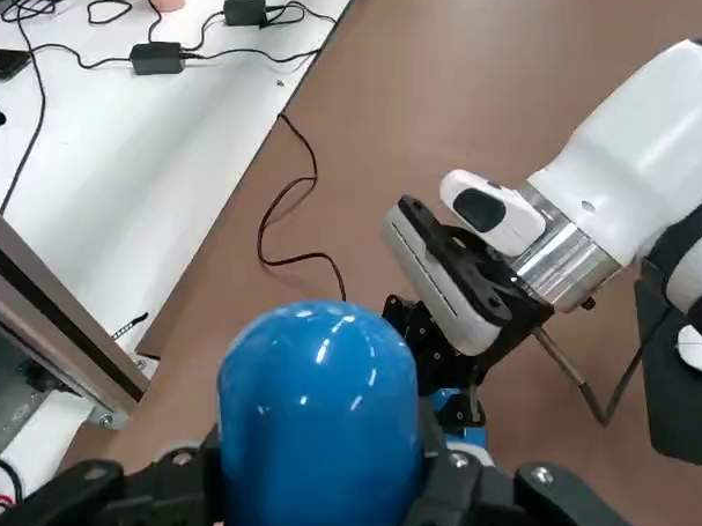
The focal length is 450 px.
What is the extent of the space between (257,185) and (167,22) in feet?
1.917

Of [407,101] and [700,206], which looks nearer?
[700,206]

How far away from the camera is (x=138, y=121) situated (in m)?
0.752

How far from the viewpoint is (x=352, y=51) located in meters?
0.868

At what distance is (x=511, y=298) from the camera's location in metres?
0.263

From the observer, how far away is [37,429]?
439 mm

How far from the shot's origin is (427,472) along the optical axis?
0.379ft

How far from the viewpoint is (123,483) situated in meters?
0.103

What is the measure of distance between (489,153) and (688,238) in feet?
1.398

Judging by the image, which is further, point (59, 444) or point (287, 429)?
point (59, 444)

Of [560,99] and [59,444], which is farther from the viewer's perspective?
[560,99]

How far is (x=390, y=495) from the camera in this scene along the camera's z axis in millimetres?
105

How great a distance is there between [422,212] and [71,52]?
94.5 cm

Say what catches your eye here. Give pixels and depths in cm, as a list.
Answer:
- lampshade (313, 413): 9.9 cm

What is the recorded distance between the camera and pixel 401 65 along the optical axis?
831mm

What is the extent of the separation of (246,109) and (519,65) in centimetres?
50.3

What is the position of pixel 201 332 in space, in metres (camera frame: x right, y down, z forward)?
(-0.165, 0.077, 0.498)

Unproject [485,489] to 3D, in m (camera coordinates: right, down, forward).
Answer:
(0.029, 0.049, 0.095)
